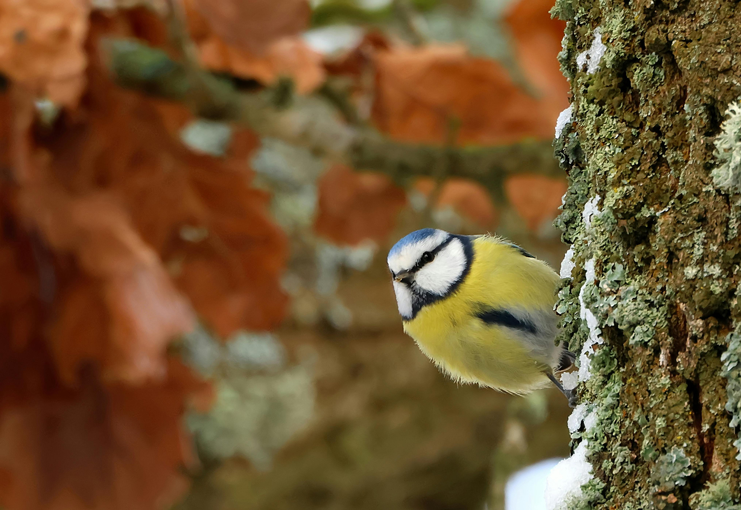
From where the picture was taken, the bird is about 43.4 cm away.
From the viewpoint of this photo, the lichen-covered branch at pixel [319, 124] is 51.7 cm away.
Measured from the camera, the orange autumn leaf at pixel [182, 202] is 46.7 cm away.
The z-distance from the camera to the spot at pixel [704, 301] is 28.2 cm.
